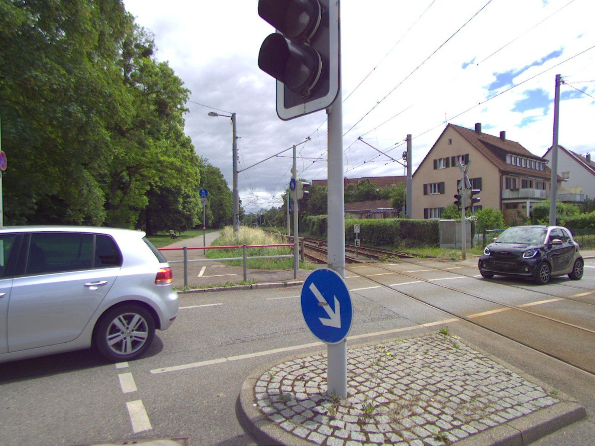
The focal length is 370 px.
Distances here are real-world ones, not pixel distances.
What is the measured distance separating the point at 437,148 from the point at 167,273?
44.8 metres

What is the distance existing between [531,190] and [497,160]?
178 inches

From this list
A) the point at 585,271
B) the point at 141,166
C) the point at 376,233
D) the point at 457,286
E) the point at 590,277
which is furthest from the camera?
the point at 141,166

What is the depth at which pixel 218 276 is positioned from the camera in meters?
9.83

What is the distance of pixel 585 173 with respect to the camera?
55592 mm

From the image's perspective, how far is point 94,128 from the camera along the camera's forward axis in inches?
410

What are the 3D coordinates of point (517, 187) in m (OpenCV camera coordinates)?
(22.05, -3.37, 38.15)

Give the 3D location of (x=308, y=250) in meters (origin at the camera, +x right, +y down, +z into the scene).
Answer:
(0.64, 1.67, 22.83)

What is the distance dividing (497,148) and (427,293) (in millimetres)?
40269

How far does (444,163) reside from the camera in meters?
43.4

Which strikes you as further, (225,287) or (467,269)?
(467,269)

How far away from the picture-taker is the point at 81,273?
373cm

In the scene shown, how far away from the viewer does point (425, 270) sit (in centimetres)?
1206

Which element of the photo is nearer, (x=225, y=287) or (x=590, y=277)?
(x=225, y=287)

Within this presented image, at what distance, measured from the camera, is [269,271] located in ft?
35.6

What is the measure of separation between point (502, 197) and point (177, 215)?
111 ft

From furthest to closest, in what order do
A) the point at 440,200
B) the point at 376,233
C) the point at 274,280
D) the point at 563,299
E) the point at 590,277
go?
1. the point at 440,200
2. the point at 376,233
3. the point at 590,277
4. the point at 274,280
5. the point at 563,299

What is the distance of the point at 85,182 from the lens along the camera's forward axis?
14249mm

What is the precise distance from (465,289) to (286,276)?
4428mm

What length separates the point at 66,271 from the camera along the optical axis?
3.64 metres

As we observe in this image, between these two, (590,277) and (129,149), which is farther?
(129,149)

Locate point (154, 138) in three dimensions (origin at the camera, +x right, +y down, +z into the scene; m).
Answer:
(-10.28, -5.84, 25.84)

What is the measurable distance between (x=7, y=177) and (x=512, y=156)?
4708 centimetres
